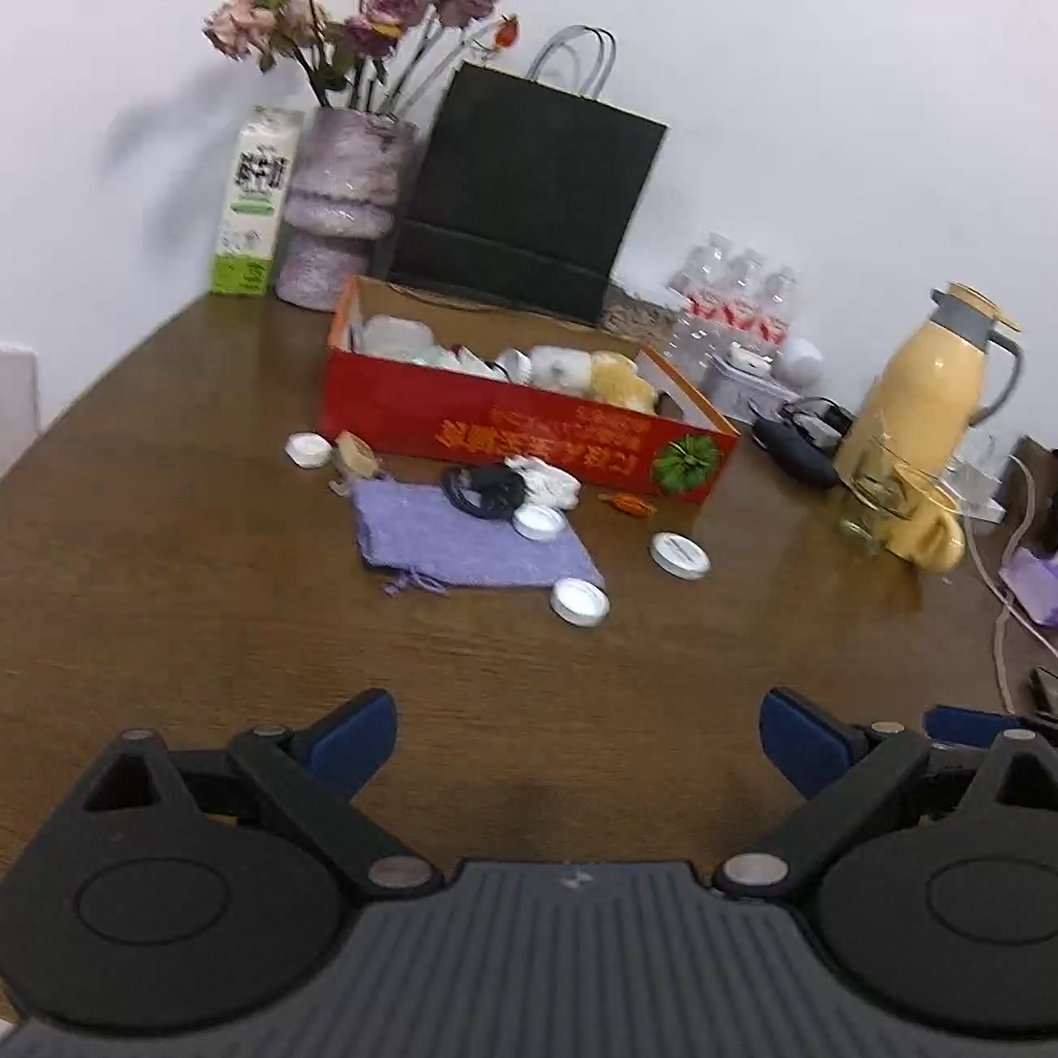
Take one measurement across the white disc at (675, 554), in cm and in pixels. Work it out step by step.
True size ~ 4.5 cm
Endpoints: (650, 542), (709, 571)
Size in the image = sqrt((709 - 650)**2 + (571 - 542)**2) = 66 px
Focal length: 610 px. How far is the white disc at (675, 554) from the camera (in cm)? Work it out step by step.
Distance from the camera = focal length * true size / size in the image = 610 * 4.5 / 66 = 41.6 cm
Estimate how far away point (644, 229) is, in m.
0.741
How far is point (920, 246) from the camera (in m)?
0.804
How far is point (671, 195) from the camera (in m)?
0.717
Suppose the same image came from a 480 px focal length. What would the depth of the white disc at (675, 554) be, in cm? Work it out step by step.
Distance from the camera = focal length * true size / size in the image = 480 * 4.5 / 66 = 32.7 cm
